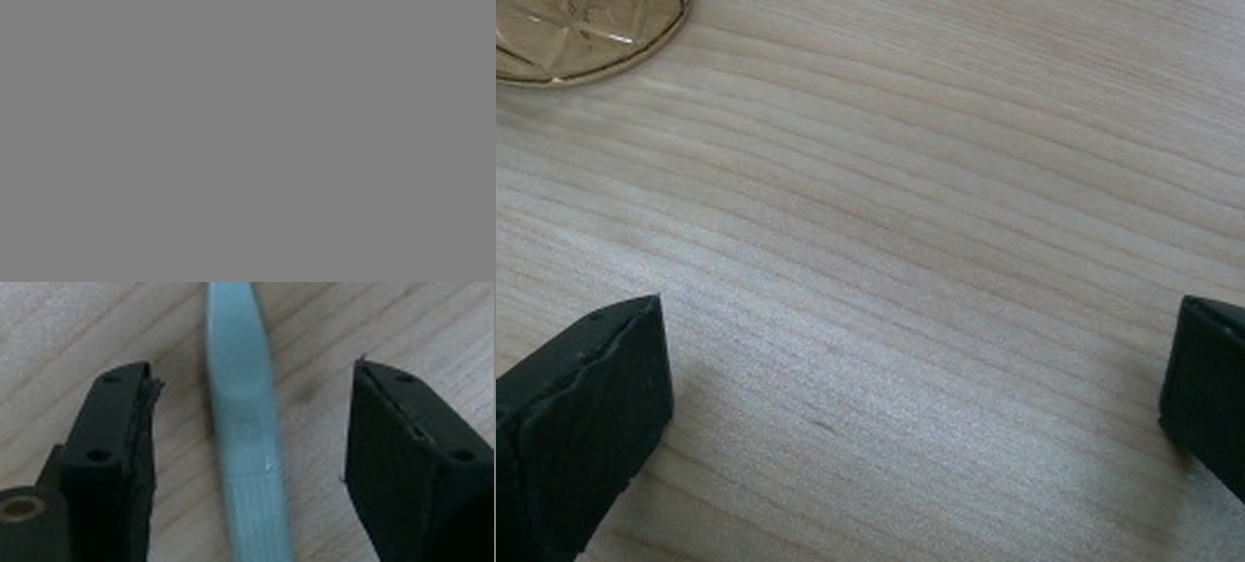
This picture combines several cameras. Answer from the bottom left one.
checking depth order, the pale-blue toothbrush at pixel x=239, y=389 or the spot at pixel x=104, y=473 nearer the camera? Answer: spot at pixel x=104, y=473
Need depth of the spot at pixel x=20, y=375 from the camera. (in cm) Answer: 11.6
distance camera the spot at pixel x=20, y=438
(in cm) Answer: 12.0
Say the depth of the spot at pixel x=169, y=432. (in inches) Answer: 4.9
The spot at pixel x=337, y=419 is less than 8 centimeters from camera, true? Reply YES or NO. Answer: NO
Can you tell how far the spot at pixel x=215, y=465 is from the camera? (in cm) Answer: 12.8
